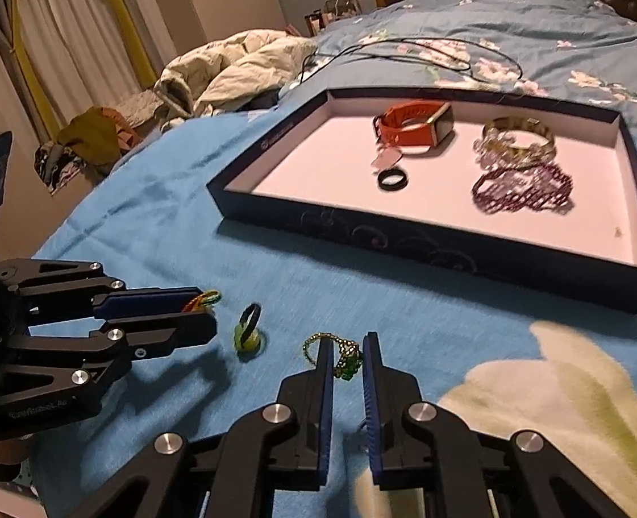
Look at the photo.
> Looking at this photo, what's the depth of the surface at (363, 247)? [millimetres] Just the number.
205
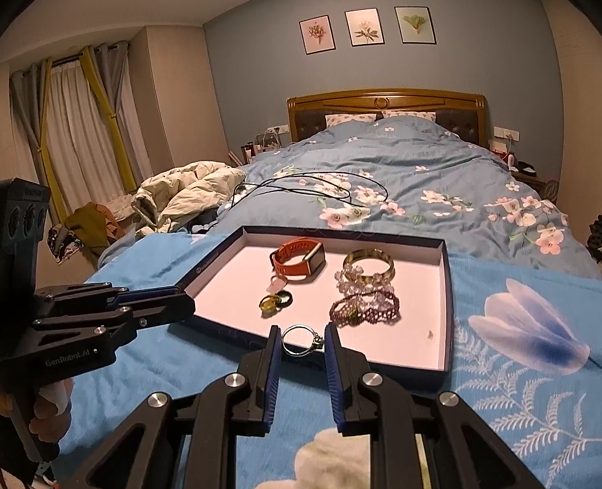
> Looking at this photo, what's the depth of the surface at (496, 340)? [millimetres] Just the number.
172
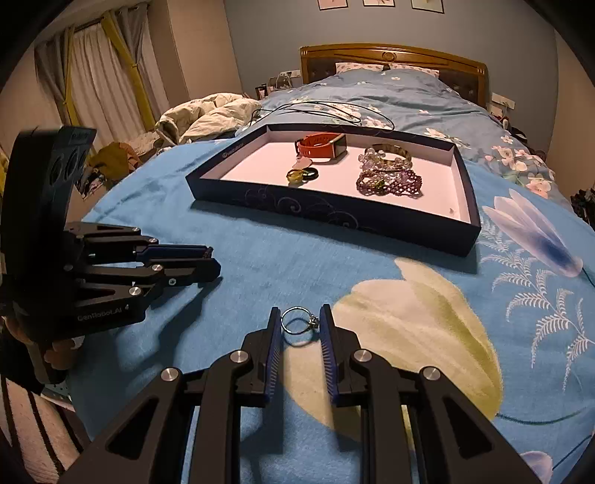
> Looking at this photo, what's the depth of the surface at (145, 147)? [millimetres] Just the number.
1620
